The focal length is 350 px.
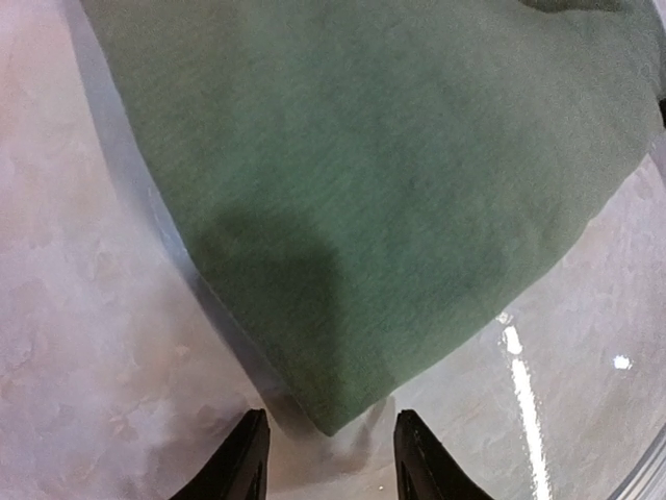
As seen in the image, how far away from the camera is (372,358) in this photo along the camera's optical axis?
3.62 inches

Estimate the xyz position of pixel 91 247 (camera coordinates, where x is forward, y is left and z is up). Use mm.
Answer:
(84, 67, -1)

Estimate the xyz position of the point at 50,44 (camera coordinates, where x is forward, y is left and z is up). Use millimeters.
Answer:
(77, 91, 65)

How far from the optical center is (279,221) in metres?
0.087

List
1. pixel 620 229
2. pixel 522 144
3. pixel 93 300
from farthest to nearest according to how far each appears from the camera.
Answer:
pixel 620 229 > pixel 522 144 > pixel 93 300

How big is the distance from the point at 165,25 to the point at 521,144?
0.119 meters

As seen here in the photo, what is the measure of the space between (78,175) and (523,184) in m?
0.141

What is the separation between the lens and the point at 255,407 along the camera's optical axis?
9.5cm

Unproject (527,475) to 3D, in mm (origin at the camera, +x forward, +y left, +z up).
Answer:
(125, -93, -109)

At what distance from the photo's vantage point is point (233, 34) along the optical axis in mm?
83

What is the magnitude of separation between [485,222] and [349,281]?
48 mm

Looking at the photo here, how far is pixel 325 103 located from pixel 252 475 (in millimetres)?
98

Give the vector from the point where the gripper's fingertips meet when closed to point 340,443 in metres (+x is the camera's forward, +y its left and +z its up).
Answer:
(0.010, -0.003, -0.011)

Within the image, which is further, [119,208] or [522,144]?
[522,144]

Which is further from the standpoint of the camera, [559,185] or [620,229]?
[620,229]

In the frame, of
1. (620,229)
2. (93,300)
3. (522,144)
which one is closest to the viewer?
(93,300)

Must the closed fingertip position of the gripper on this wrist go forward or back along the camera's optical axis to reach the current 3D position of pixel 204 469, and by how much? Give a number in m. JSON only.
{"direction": "back", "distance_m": 0.031}

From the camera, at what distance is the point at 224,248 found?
8.5cm

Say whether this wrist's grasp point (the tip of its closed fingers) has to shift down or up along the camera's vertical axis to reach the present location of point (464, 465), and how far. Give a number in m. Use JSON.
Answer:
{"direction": "down", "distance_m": 0.035}

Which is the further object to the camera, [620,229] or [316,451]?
[620,229]

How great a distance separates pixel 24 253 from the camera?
0.078 meters

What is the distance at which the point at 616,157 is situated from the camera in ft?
0.417

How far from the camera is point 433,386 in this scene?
11.0 cm

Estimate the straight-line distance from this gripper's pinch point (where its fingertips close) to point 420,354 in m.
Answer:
0.033

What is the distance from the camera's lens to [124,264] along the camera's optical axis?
86mm

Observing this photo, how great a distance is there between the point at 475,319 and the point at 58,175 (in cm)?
13.3

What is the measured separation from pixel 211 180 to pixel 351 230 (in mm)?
38
